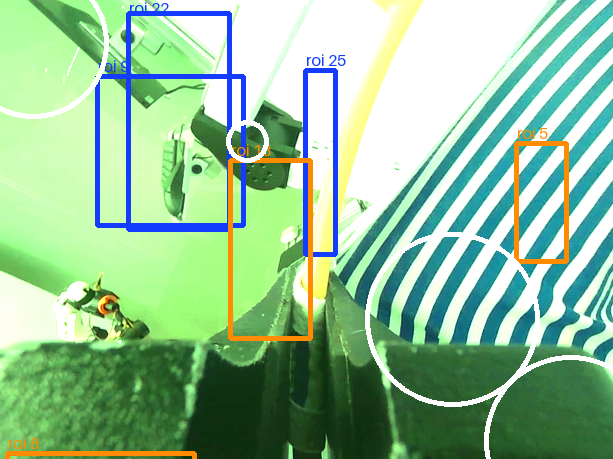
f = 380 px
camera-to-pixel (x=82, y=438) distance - 0.030 metres.
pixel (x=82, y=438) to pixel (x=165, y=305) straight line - 2.027 metres.
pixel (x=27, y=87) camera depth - 1.110 metres.
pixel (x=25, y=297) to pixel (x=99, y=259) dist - 0.395 metres.
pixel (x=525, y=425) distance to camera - 0.030 metres.
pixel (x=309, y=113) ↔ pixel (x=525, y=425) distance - 0.791 metres.
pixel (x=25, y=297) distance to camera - 1.675 metres.
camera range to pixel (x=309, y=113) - 0.776 metres.
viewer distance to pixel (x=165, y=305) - 1.891 metres.
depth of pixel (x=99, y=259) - 1.649 metres.
